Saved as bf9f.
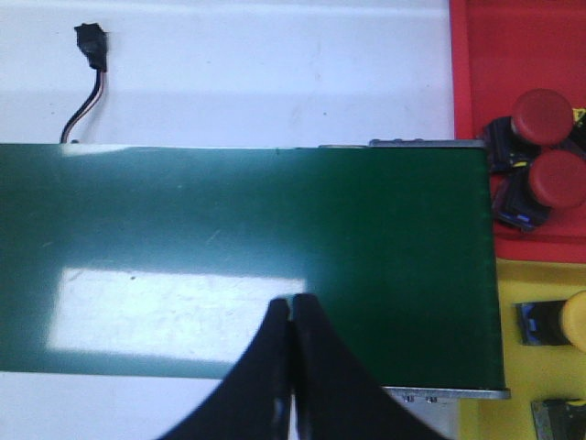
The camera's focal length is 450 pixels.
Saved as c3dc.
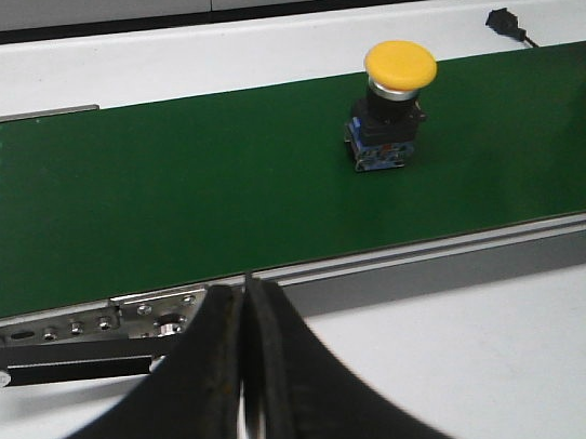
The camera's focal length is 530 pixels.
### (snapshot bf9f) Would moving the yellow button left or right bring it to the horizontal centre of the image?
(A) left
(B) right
(A) left

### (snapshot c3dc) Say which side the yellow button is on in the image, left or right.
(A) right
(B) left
(A) right

